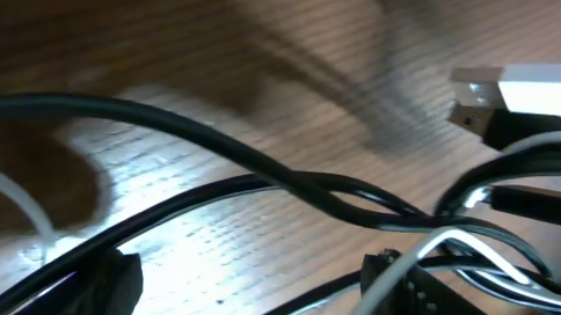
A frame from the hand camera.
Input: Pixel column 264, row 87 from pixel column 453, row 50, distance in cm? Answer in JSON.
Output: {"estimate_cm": 9.1}
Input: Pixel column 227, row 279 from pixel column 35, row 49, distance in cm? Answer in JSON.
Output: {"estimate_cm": 10.0}
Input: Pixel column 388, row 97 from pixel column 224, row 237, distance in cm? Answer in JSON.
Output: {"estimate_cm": 8.3}
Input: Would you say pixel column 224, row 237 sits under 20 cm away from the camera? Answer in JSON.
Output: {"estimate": true}
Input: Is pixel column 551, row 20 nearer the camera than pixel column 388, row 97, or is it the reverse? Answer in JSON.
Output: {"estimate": "pixel column 388, row 97"}
